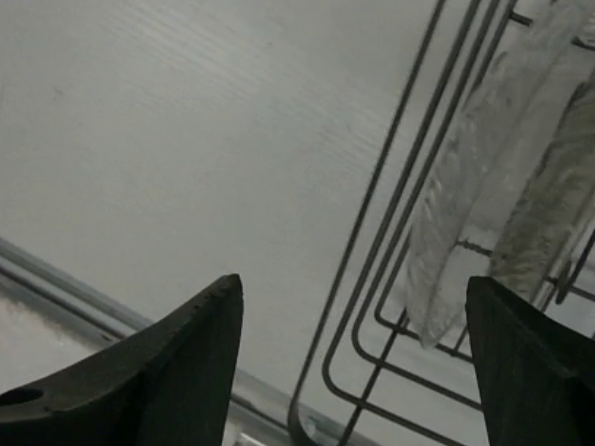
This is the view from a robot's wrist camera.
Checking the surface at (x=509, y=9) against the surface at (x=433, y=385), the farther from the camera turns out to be the surface at (x=433, y=385).
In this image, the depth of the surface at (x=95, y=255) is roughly 15 in.
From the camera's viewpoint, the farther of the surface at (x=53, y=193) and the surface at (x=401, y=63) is the surface at (x=53, y=193).
